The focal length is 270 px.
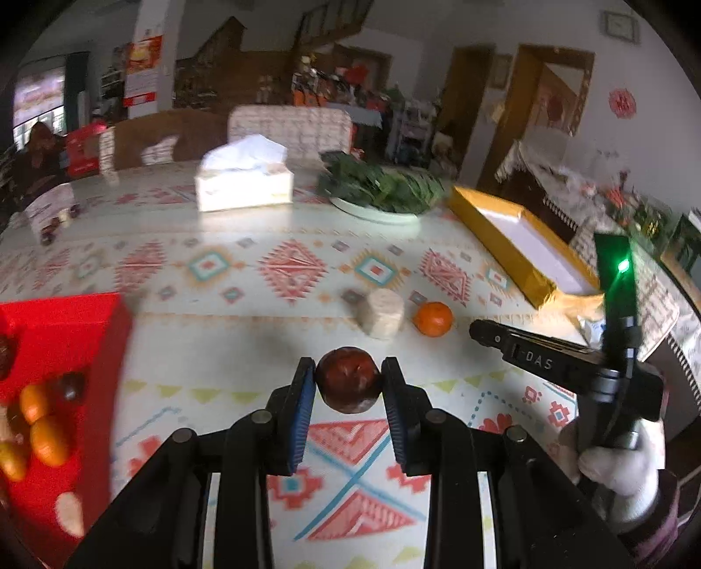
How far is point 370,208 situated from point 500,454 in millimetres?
360

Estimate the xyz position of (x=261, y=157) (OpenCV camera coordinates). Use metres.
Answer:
(-0.130, -0.205, 0.349)

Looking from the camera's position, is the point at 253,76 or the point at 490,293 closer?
the point at 490,293

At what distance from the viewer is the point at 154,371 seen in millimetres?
159

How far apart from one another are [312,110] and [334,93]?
7.126ft

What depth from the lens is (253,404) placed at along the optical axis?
0.537 ft

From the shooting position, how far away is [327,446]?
0.498 ft

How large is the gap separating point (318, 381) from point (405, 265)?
9.02 inches

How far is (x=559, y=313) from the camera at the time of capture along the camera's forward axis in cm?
30.8

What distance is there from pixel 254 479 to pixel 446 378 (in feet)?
0.61

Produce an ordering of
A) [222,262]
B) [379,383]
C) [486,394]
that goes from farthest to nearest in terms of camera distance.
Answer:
[222,262] > [486,394] > [379,383]

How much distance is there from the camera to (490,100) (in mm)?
2016

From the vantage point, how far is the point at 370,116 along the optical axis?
2.33 m

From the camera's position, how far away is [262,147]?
13.70 inches

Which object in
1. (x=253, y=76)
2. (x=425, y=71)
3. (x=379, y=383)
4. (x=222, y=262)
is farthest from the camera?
(x=425, y=71)

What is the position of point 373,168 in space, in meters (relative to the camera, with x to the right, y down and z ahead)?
(0.039, -0.199, 0.389)

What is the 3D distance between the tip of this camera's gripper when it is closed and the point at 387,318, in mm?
84

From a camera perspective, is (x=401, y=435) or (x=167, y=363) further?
(x=167, y=363)

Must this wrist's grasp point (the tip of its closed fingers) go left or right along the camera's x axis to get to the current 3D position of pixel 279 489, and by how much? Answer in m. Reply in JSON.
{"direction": "left", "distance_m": 0.041}

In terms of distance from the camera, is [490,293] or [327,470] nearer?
[327,470]

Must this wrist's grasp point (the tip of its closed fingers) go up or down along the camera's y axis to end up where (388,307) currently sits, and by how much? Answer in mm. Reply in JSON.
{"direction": "up", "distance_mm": 25}

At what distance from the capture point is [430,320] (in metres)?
0.22

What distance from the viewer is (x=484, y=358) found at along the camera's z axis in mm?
226

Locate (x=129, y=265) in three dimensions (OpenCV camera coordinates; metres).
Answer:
(-0.253, -0.035, 0.234)

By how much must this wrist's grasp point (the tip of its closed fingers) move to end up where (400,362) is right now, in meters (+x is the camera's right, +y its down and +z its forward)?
(0.042, 0.020, 0.081)

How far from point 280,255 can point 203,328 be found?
12.3 centimetres

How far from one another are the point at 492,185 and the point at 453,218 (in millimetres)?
2383
